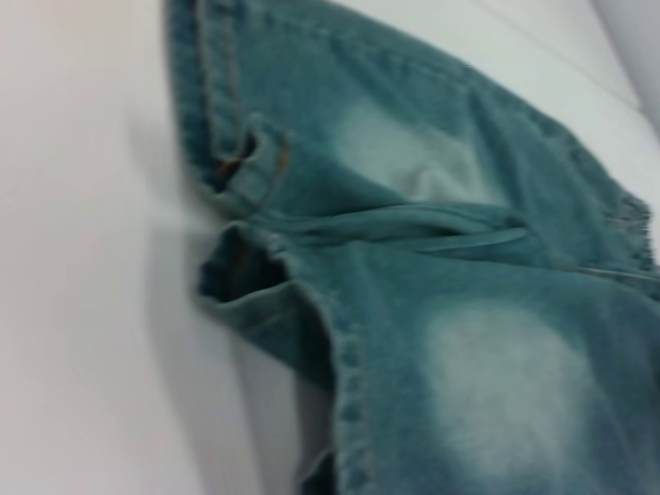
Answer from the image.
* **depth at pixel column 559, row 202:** 48.2 centimeters
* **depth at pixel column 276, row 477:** 21.6 centimeters
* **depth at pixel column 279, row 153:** 24.0 centimeters
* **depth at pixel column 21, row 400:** 17.1 centimeters
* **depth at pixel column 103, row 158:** 22.4 centimeters
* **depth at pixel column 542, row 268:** 38.7 centimeters
